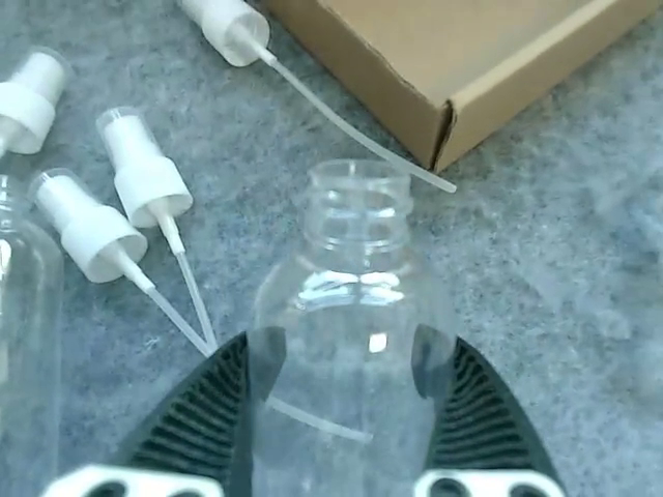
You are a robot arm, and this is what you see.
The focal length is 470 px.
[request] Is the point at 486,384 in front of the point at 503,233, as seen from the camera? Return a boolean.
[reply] true
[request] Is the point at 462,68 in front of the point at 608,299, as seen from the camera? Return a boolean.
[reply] false
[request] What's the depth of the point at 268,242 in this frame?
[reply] roughly 173 mm
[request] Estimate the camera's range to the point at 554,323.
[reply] roughly 157 mm
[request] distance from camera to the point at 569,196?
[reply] roughly 172 mm
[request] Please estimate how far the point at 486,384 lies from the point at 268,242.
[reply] roughly 97 mm
